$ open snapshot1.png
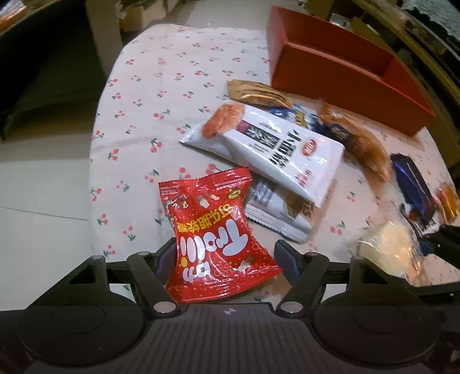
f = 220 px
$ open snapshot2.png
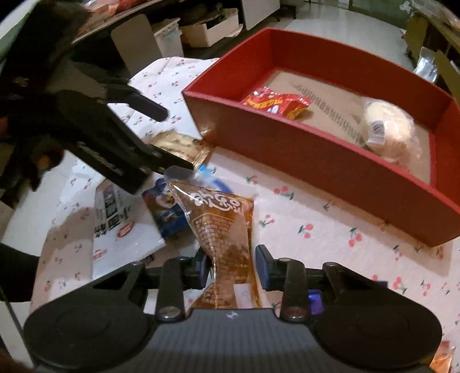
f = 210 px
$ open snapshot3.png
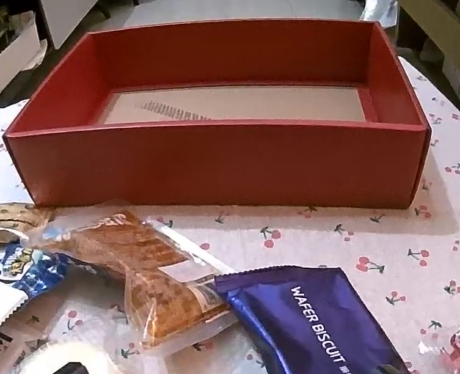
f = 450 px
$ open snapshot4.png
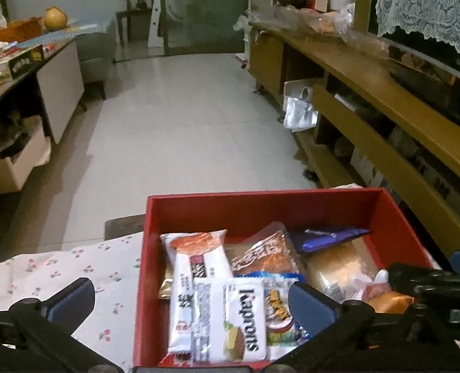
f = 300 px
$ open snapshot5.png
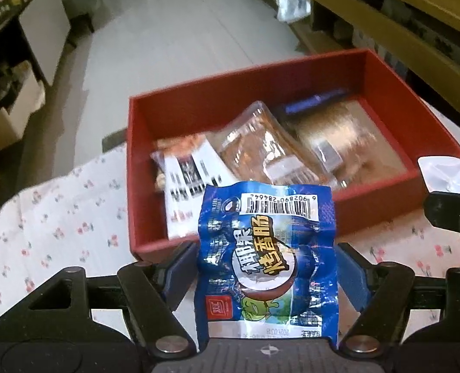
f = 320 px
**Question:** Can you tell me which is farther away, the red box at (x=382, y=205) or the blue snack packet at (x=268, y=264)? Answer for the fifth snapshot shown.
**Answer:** The red box.

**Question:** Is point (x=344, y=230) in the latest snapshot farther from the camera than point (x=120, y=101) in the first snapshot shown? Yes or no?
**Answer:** Yes.

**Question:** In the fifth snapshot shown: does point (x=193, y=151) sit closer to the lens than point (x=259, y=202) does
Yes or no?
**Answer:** No.

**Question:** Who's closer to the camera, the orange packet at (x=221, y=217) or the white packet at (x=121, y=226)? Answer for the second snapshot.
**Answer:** The orange packet.

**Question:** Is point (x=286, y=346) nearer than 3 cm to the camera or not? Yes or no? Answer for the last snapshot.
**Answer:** No.

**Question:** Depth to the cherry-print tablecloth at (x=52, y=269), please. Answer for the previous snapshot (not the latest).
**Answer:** 29.2 cm.

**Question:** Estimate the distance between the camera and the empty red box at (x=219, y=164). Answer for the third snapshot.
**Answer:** 29.6 cm.

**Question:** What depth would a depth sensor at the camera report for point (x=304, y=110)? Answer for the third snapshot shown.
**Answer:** 40.5 cm.

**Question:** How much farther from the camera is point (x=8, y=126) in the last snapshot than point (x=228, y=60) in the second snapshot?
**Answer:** 43.9 cm.

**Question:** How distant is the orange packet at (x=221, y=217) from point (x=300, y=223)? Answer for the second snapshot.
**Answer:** 8.4 cm.

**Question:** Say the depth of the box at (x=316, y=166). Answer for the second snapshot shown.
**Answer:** 16.3 cm.

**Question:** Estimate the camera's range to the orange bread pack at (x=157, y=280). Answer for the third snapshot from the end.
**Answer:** 23.0 cm.

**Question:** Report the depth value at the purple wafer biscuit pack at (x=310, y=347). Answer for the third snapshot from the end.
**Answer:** 20.8 cm.

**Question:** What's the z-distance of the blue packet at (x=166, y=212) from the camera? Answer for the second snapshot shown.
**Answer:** 16.9 cm.

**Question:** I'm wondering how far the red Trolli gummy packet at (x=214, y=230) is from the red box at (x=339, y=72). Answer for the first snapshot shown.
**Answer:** 23.4 cm.

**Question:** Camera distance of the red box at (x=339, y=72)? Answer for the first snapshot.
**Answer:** 20.7 cm.

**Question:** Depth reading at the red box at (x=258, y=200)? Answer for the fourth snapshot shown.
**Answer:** 32.3 cm.

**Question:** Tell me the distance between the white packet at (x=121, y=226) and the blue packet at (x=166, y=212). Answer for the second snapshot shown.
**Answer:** 4.1 cm.

